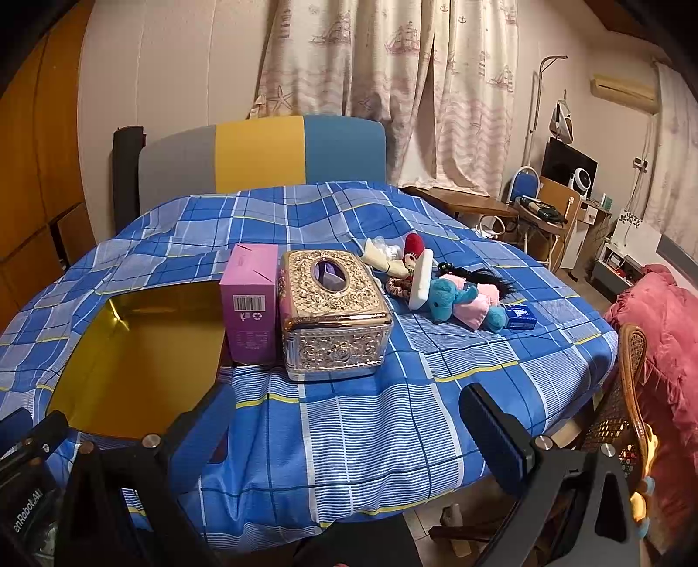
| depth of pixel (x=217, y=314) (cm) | 41 |
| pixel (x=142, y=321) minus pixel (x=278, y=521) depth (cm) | 19 |
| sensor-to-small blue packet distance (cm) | 43 |
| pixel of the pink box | (x=251, y=300) |
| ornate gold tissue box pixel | (x=333, y=314) |
